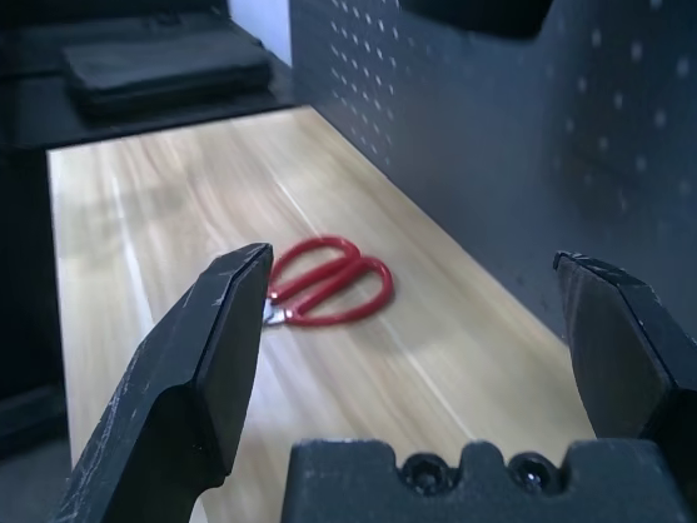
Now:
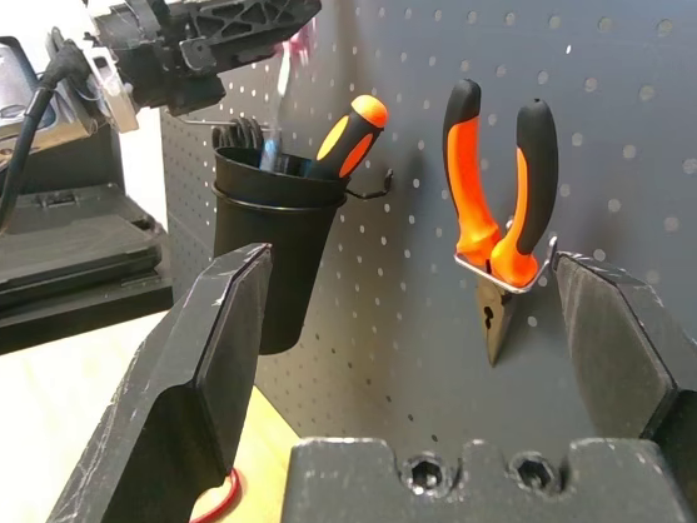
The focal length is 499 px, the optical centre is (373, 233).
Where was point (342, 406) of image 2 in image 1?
[539, 185]
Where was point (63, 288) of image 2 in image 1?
[178, 99]
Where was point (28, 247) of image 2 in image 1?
[141, 55]
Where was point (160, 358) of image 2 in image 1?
on the gripper
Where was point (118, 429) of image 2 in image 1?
on the gripper
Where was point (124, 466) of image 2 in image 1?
on the gripper
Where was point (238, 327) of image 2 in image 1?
on the gripper
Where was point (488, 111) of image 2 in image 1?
out of view
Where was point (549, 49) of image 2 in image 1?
out of view
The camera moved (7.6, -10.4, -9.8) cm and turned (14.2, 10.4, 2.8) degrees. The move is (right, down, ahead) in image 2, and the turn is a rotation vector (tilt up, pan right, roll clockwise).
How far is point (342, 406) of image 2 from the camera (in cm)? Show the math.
In image 1: (539, 185)
Lens distortion: small
Without the rotation = (539, 185) rotated by (-14.2, -10.4, -2.8) degrees = (444, 303)
Disparity in y = 303 - 406 = -103 px
Pixels from centre = 303 - 233 = 70 px
Depth = (focal length × move down - pixels from centre × move ahead) / disparity = (499 × (-10.4) - 70 × (-9.8)) / (-103) = (-5189.6 - (-686)) / (-103) = -4503.6 / (-103) = 43.7 cm
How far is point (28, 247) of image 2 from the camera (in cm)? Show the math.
In image 1: (141, 55)
Lens distortion: small
Without the rotation = (141, 55) rotated by (-14.2, -10.4, -2.8) degrees = (30, 188)
Disparity in y = 188 - 247 = -59 px
Pixels from centre = 188 - 233 = -45 px
Depth = (focal length × move down - pixels from centre × move ahead) / disparity = (499 × (-10.4) - (-45) × (-9.8)) / (-59) = (-5189.6 - 441) / (-59) = -5630.6 / (-59) = 95.4 cm
